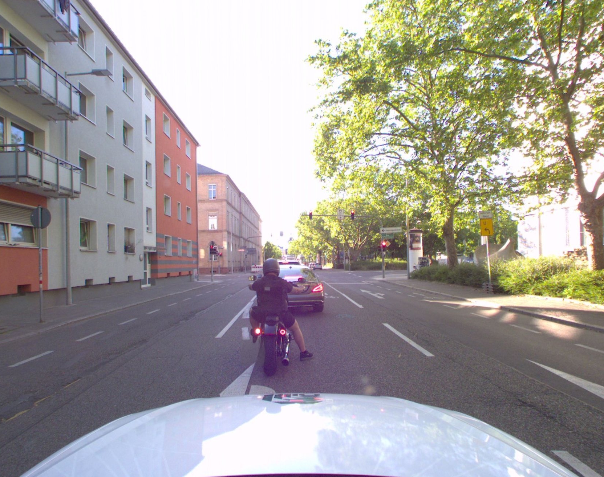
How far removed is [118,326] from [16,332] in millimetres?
2290

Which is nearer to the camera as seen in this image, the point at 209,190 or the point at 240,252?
the point at 209,190

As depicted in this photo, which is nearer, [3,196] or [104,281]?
[3,196]

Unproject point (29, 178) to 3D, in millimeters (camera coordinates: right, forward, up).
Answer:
(-8093, 10203, 1743)

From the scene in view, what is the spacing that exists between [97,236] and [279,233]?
37357 mm

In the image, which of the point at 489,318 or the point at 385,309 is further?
the point at 385,309

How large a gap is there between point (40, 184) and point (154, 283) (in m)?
12.4

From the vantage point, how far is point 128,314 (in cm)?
1107

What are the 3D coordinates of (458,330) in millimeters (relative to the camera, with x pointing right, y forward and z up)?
(3368, 7665, -1987)

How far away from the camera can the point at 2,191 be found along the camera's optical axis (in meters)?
10.1

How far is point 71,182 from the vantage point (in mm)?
11703

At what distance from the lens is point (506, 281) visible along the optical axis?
1447cm

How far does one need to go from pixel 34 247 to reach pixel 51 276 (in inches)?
47.2

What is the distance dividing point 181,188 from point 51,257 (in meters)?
15.9

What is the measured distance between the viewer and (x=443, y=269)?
2121cm

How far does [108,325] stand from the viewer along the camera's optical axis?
8.95 meters

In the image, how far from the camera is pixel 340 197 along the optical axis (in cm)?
6125

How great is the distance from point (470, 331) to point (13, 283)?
1275cm

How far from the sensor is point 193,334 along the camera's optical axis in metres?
7.48

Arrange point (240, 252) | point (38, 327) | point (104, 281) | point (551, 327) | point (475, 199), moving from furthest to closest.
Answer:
point (240, 252) > point (475, 199) > point (104, 281) > point (38, 327) > point (551, 327)

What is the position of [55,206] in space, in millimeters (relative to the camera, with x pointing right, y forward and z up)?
(-8935, 12412, 1127)

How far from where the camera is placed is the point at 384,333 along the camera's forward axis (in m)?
7.43

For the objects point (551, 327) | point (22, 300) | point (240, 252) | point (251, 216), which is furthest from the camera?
point (251, 216)
